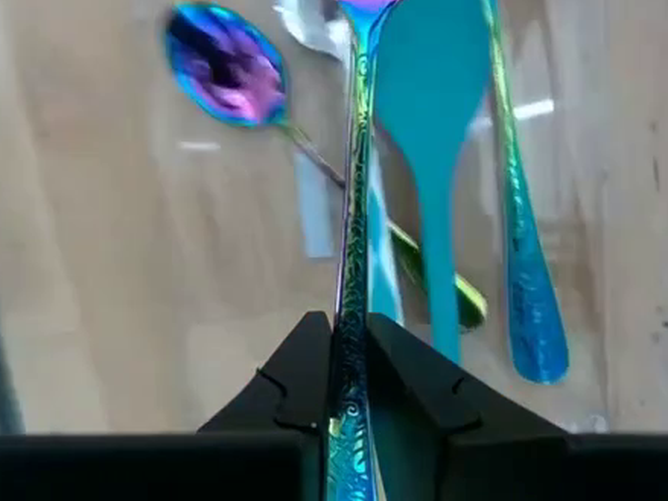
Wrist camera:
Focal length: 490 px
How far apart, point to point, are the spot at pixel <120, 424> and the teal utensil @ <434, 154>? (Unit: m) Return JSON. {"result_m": 0.163}
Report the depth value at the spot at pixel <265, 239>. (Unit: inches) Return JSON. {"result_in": 6.9}
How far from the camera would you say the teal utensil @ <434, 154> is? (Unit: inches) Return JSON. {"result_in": 6.1}
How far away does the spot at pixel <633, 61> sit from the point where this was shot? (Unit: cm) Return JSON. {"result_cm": 15.0}
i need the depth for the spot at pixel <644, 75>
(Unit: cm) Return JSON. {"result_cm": 15.0}
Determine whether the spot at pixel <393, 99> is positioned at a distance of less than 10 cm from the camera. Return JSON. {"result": false}
